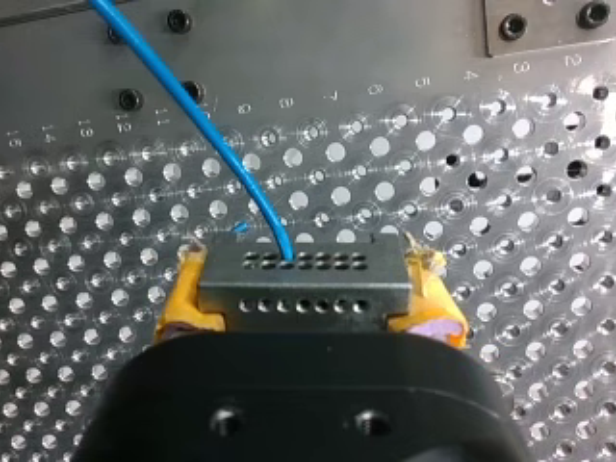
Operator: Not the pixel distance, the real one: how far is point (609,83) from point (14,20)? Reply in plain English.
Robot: The distance is about 27.0 cm.
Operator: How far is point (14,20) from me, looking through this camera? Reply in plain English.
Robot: Estimated at 28.1 cm.
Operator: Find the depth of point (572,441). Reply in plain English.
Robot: Close to 27.8 cm.
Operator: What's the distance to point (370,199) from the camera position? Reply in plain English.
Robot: Roughly 26.7 cm from the viewpoint.
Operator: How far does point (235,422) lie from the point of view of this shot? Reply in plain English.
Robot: Approximately 7.7 cm.
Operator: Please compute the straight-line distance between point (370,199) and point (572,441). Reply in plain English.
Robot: Close to 15.3 cm.
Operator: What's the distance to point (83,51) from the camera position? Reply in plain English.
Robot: It's 27.7 cm away.
